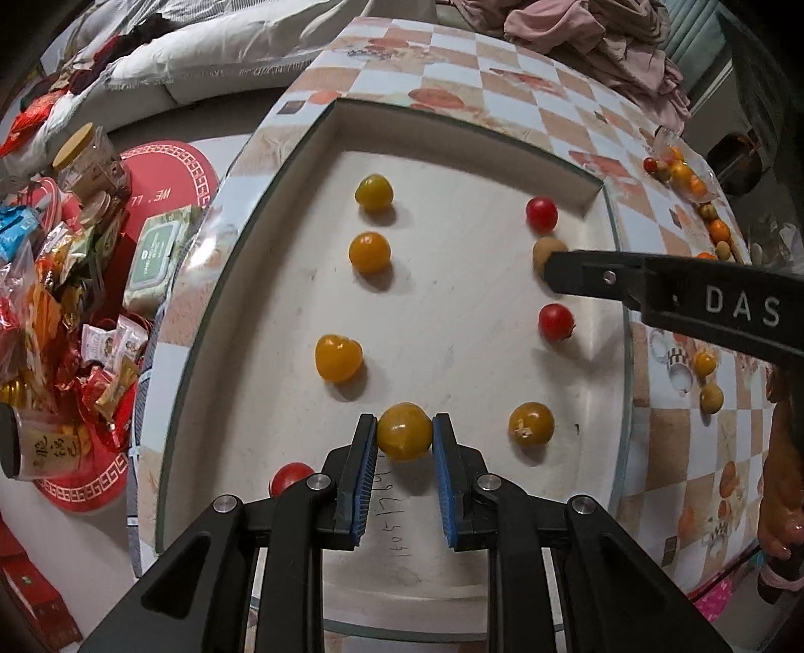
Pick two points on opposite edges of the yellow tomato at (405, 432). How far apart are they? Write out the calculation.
True size ≈ 2.3 cm
Opposite edges: (405, 402), (405, 461)
Size in pixels = 461 − 402 = 59 px
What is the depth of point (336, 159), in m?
0.19
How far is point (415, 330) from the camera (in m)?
0.16
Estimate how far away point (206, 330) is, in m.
0.12
